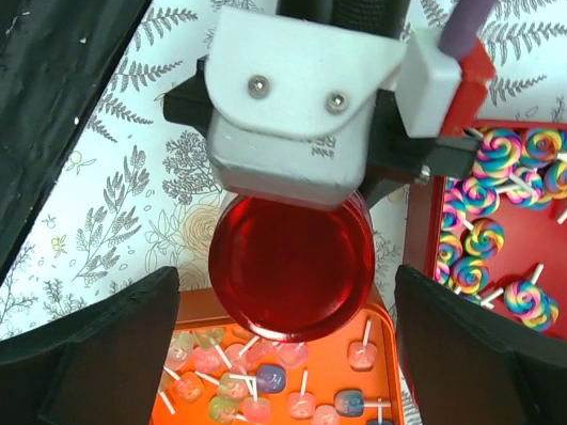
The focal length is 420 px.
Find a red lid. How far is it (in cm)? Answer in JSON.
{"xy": [288, 271], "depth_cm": 15.4}
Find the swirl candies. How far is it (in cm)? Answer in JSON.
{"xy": [525, 154], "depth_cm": 25.6}
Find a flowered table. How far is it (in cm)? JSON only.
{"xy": [109, 175], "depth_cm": 28.4}
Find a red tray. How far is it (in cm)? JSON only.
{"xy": [424, 229], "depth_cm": 24.2}
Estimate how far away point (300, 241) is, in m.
0.151
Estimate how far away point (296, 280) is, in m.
0.154
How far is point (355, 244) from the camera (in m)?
0.150
